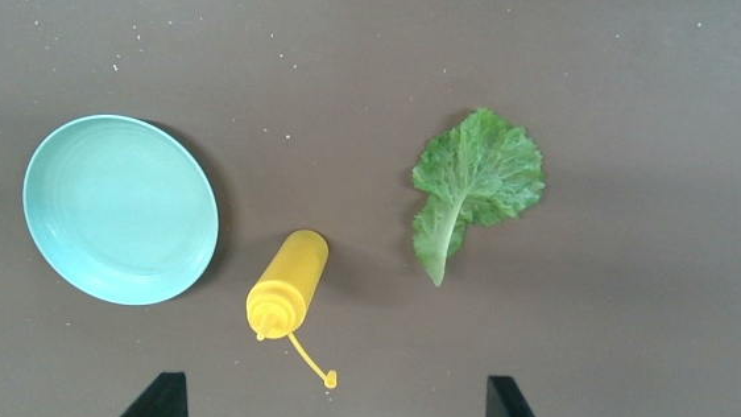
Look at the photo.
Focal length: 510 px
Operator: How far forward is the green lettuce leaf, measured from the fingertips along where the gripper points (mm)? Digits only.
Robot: 327
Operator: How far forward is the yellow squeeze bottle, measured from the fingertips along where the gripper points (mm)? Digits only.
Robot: 223
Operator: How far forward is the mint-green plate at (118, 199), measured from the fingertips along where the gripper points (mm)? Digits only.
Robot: 366
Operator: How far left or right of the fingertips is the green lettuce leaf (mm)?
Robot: 112 right
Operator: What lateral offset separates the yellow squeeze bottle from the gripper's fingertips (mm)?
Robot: 60 left
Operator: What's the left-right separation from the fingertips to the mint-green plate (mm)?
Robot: 250 left
